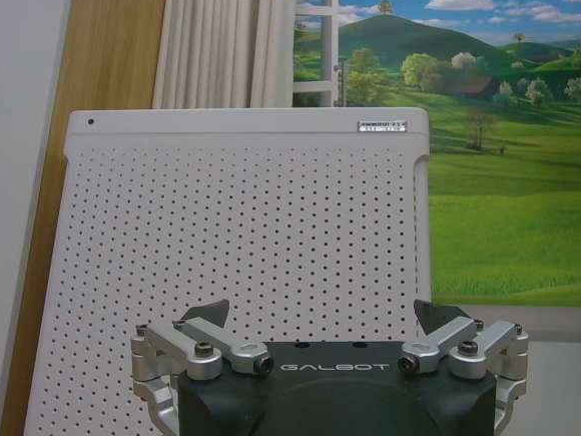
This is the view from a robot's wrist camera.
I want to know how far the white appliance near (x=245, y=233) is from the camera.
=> 55.5 cm
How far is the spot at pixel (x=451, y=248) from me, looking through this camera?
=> 102.6 cm
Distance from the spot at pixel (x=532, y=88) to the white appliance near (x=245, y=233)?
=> 98.5 cm
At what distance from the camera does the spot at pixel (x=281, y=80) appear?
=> 104.2 cm
